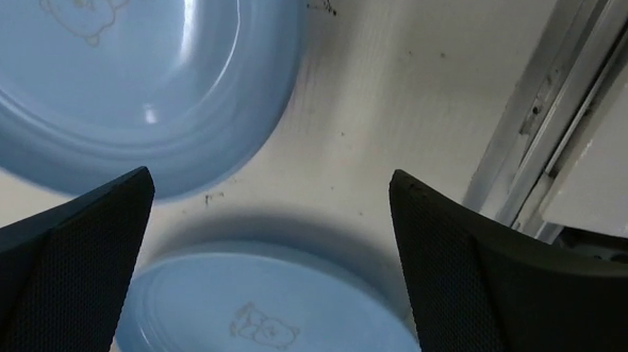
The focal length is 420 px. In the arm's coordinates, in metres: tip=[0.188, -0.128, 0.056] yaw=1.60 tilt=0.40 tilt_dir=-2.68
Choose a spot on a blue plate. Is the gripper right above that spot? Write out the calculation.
Blue plate: pixel (128, 3)
Spot straight below the gripper: (293, 111)
Gap right in the image ≈ -0.071 m
Gap up in the image ≈ 0.047 m
Image right, in the arm's axes = (cos(yaw), sin(yaw)) = (cos(1.60), sin(1.60)) = (-0.029, 1.000)
Image up, in the arm's axes = (-sin(yaw), cos(yaw)) = (-1.000, -0.029)
Move = gap right × image right + gap up × image up = -0.071 × (-0.029, 1.000) + 0.047 × (-1.000, -0.029) = (-0.045, -0.072) m
New position = tip + move = (0.188, -0.128) + (-0.045, -0.072) = (0.143, -0.200) m
Distance to move = √((-0.045)² + (-0.072)²) = 0.085 m
Lined up (within 0.02 m)? 0.085 ≥ 0.02, so no
